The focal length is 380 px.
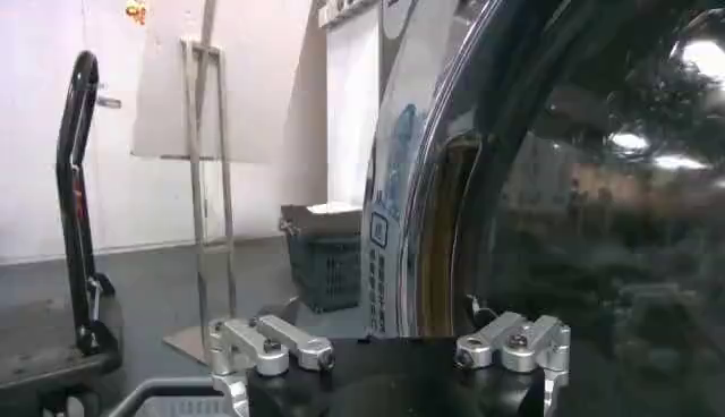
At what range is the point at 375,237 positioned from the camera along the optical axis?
0.903 feet

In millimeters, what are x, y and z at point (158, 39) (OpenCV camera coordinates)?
(-658, -555, 1169)

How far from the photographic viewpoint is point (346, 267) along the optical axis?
155.6cm

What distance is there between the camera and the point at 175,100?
4.080 feet

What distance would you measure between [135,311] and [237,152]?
0.91m

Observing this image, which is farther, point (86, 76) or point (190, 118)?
point (190, 118)

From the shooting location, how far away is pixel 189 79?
123.4cm

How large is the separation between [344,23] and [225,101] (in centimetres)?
72.6

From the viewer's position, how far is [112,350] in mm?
884

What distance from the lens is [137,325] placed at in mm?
1529

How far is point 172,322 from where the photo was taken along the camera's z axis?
1.56 m

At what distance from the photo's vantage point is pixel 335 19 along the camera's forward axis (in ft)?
5.71

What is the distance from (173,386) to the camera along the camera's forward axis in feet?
2.30

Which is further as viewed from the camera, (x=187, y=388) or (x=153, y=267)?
(x=153, y=267)

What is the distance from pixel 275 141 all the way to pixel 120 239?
2220 mm

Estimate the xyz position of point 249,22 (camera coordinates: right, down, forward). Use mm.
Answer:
(-426, -703, 1354)

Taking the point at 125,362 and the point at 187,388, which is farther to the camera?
the point at 125,362

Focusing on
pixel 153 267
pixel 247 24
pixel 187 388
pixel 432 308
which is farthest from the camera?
pixel 153 267

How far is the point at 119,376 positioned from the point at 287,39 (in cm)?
130.4

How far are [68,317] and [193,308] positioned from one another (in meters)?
0.67

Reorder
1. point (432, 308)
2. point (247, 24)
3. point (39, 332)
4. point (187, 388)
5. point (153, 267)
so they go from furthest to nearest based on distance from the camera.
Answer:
point (153, 267) → point (247, 24) → point (39, 332) → point (187, 388) → point (432, 308)

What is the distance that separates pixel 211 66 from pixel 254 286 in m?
1.18

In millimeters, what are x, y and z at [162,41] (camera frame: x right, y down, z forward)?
(-647, -551, 1175)
